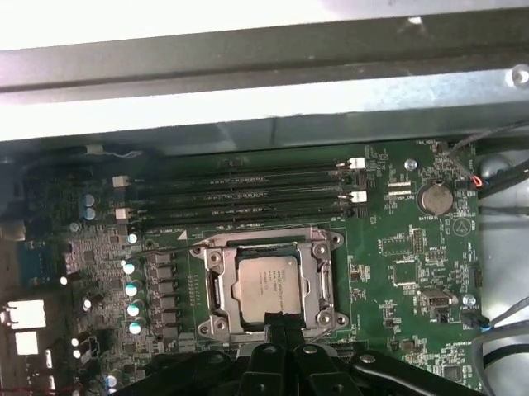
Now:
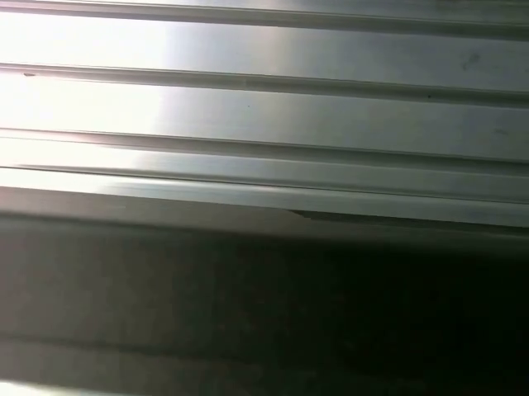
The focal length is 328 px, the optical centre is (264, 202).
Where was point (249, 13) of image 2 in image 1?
out of view
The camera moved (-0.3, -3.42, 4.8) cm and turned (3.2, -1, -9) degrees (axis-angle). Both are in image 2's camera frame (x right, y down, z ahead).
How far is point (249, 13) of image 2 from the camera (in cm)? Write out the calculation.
Match in image 1: out of view, so can't triangulate
Estimated depth ~ 19.1 cm
